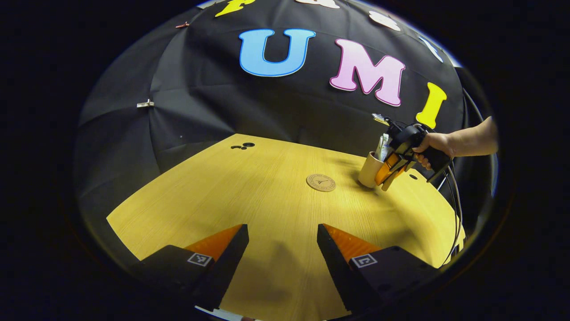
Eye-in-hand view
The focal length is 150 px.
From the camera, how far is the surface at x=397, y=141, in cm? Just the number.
25.9
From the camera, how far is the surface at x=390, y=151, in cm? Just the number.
31.1
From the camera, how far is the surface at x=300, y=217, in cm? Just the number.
26.4
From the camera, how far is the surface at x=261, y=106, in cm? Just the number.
57.2
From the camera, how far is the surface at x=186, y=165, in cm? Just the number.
36.8
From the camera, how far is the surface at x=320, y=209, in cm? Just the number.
29.2
